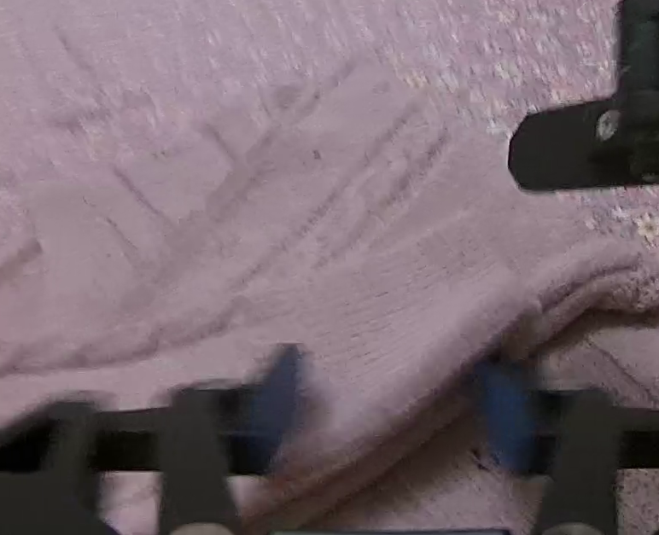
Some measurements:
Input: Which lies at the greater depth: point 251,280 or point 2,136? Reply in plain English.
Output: I think point 2,136.
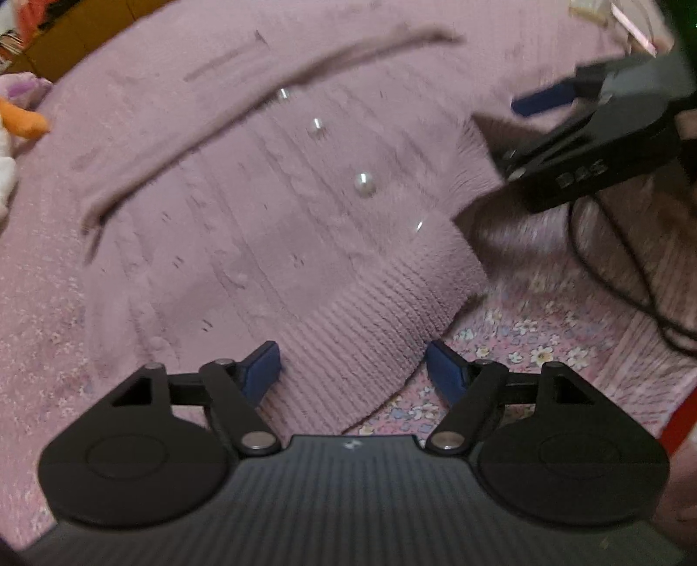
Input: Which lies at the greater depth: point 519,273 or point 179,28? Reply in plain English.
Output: I think point 179,28.
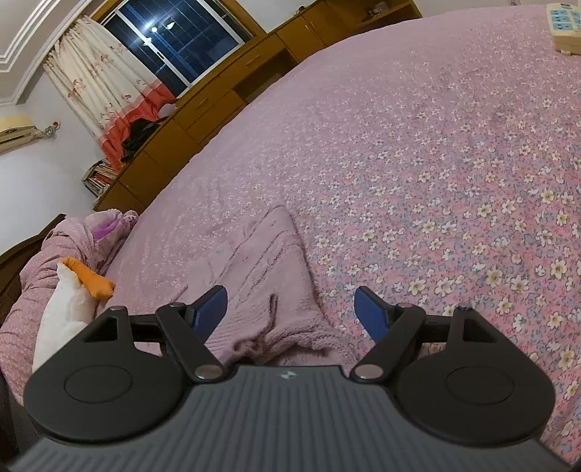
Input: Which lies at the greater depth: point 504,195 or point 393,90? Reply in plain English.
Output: I think point 393,90.
